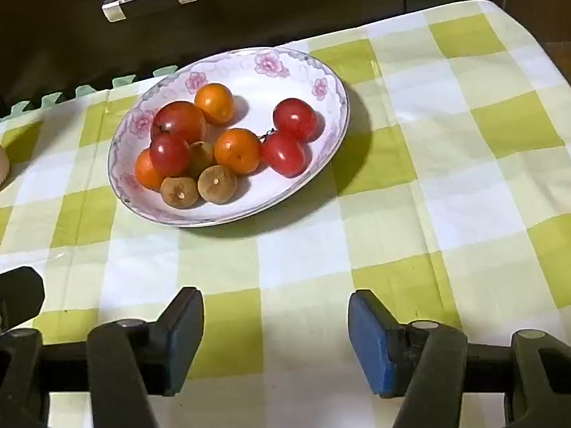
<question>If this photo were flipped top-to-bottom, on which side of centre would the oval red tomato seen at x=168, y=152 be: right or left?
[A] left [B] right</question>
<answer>A</answer>
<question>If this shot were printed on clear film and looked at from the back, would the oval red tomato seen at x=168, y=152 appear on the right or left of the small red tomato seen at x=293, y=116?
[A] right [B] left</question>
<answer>A</answer>
